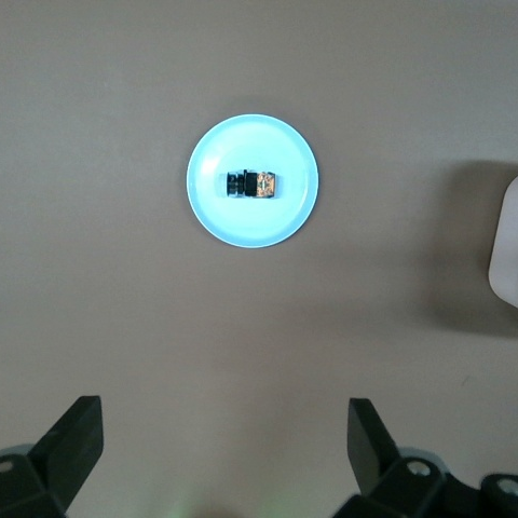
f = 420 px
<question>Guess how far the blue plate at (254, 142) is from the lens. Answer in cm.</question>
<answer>Looks like 59.2cm.</answer>
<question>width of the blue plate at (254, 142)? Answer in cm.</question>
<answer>Looks like 18.5cm.</answer>
